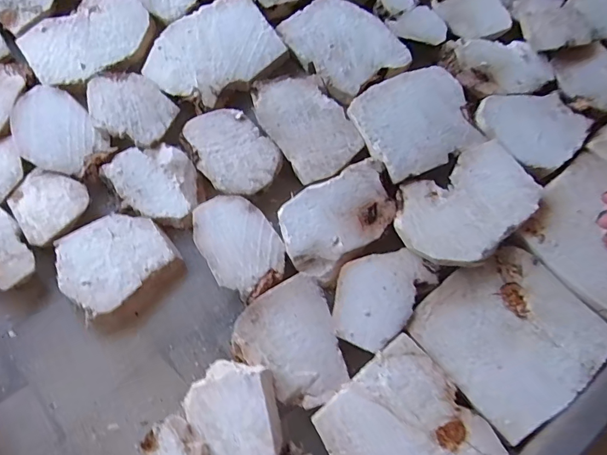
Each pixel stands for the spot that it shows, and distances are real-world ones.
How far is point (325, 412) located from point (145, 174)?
0.23 meters

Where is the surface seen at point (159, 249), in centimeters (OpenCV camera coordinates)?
(-11.6, 1.7, 33.0)

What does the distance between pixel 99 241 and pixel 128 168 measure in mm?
65

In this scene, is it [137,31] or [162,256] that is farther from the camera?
[137,31]

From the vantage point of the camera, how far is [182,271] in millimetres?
336

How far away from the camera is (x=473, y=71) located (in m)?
0.38

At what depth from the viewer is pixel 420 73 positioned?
373 mm

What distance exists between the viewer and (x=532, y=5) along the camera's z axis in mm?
406

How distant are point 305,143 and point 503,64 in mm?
192

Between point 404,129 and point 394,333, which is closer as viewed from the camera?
point 394,333

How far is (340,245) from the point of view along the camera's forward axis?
13.05 inches

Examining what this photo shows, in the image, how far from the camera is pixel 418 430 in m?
0.30

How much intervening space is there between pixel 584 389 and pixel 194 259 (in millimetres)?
294

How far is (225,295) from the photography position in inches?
13.19

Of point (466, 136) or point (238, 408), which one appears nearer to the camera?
point (238, 408)

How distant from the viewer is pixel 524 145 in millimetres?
358

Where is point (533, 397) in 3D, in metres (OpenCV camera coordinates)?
(0.157, 0.117, 0.309)

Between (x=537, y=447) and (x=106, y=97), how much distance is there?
0.42 m

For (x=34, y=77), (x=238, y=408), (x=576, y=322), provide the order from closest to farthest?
(x=238, y=408) → (x=576, y=322) → (x=34, y=77)

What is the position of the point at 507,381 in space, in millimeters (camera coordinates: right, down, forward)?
(141, 108, 313)

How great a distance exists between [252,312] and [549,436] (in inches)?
8.50

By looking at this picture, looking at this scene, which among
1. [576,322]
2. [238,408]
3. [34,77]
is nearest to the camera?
[238,408]

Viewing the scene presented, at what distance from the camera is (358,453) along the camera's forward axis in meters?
0.29
